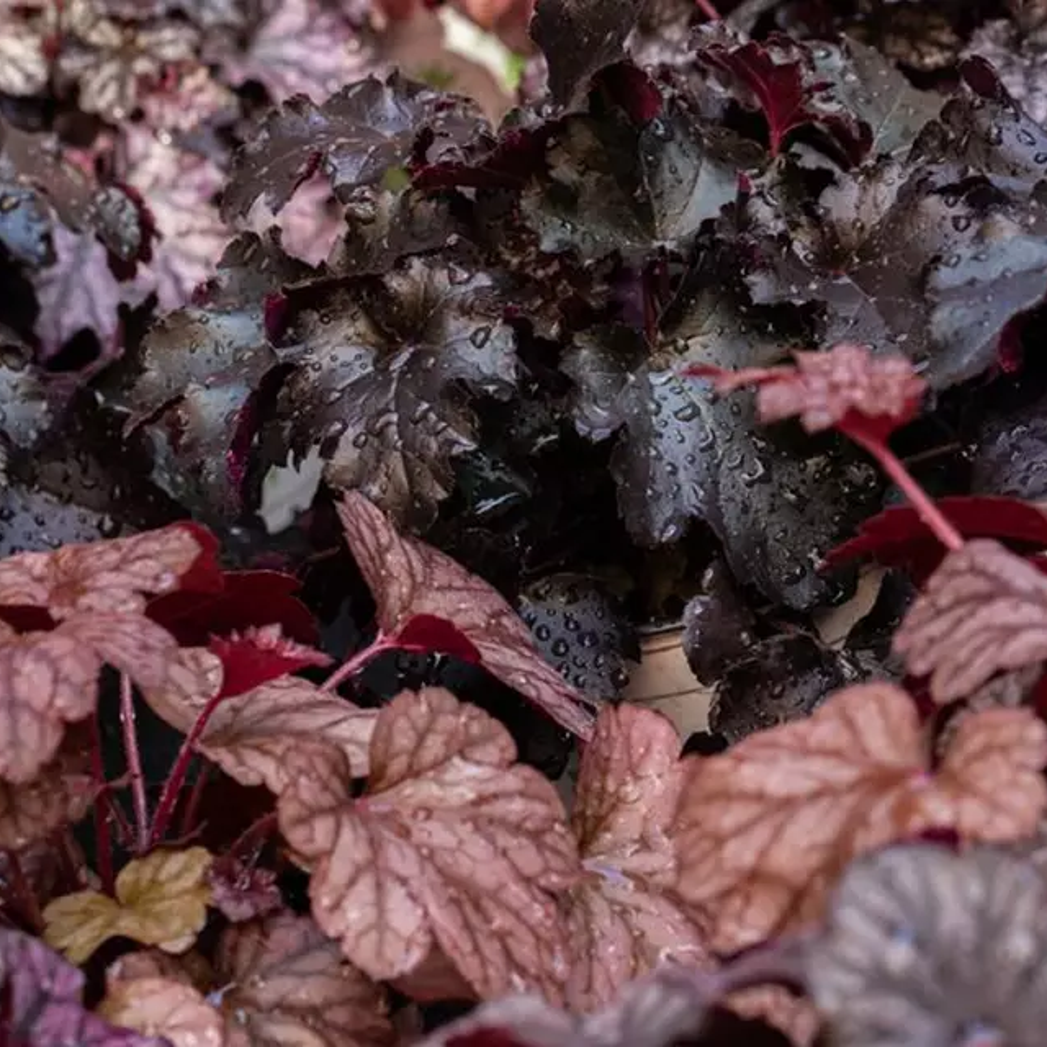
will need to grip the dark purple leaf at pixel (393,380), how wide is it 7 cm wide.
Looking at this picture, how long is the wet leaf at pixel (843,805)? I'd say 7 cm.
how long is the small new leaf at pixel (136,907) 4 cm, roughly.
